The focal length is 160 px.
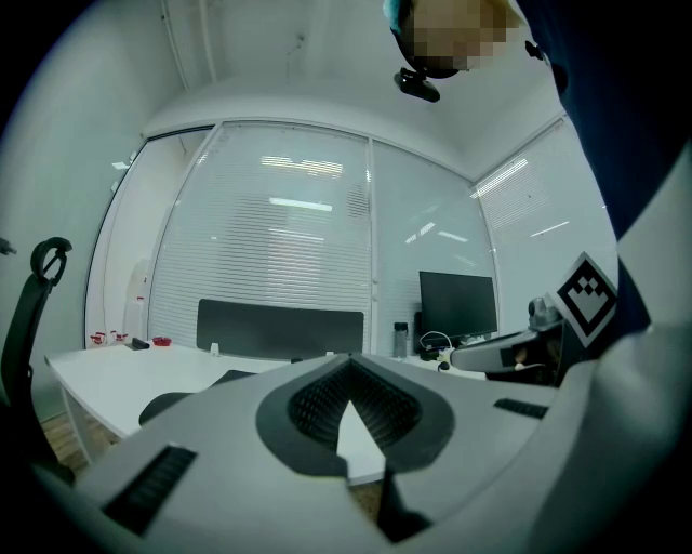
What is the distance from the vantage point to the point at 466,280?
2.803 ft

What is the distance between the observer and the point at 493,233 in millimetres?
1284

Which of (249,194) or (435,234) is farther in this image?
(435,234)

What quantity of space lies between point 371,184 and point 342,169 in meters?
0.226

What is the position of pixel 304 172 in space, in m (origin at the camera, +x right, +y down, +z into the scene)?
(-0.272, -0.661, 0.916)

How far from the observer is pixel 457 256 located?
3.633 ft

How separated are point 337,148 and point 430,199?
82.1 centimetres

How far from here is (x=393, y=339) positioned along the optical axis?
0.841 metres

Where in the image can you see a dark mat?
(172, 399)

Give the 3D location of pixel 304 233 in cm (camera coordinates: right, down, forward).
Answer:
(-22.8, -23.0, 83.7)

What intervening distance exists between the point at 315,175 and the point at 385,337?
3.462ft

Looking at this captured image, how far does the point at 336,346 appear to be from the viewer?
2.394 feet

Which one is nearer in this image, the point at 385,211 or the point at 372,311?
the point at 372,311

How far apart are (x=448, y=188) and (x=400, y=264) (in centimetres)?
101.6

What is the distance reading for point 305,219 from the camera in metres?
0.855

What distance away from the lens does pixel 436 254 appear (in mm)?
1045

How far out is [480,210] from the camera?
53.85 inches

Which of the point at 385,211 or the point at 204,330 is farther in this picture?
the point at 385,211
